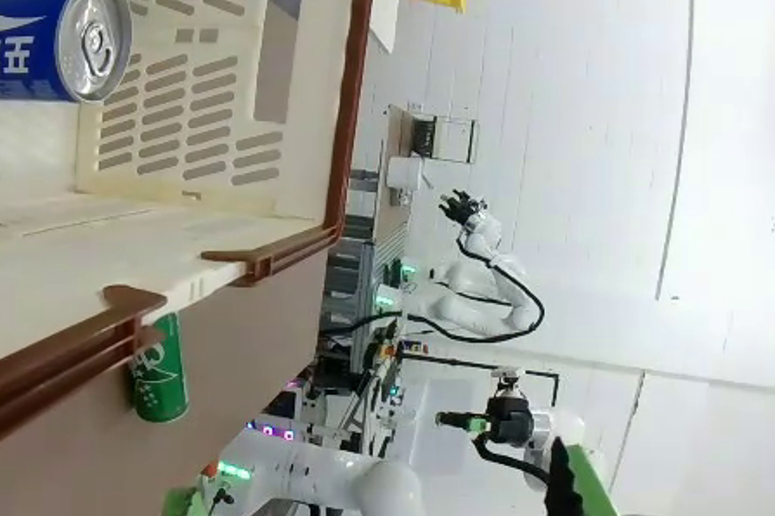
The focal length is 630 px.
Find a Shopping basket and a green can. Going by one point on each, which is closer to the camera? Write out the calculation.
Shopping basket: pixel (229, 71), depth ~ 38.6 cm
Green can: pixel (156, 371), depth ~ 53.0 cm
Comparison: 38.6 < 53.0
Closer to the camera: Shopping basket
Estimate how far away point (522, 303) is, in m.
2.711
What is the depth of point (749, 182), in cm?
337.3
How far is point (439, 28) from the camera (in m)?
3.663
